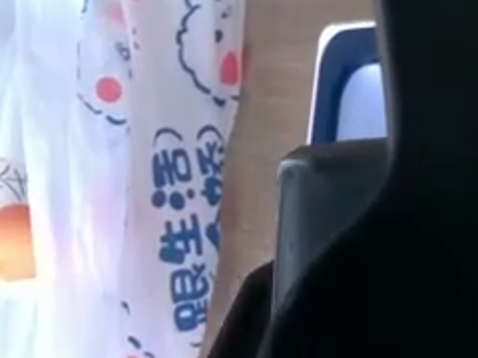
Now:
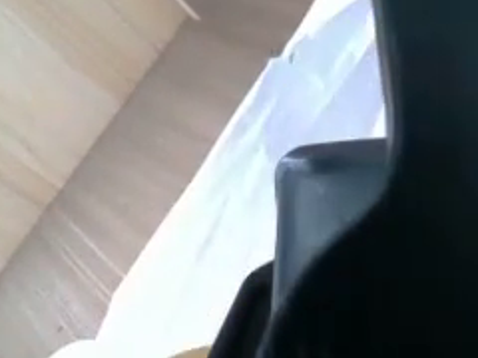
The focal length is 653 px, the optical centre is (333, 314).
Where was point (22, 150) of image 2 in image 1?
out of view
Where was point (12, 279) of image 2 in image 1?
out of view
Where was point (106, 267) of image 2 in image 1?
out of view
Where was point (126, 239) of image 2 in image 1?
hidden
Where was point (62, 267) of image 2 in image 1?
out of view
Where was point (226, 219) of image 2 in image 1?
out of view
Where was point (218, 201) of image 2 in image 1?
out of view
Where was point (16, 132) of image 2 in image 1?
out of view
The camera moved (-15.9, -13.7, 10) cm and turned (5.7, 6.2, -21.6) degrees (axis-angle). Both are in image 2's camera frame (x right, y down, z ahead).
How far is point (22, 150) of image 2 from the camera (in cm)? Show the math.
Same point in image 1: out of view, so can't triangulate
Estimated depth ≈ 51.8 cm
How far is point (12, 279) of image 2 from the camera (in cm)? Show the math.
Same point in image 1: out of view, so can't triangulate
Estimated depth ≈ 53.4 cm
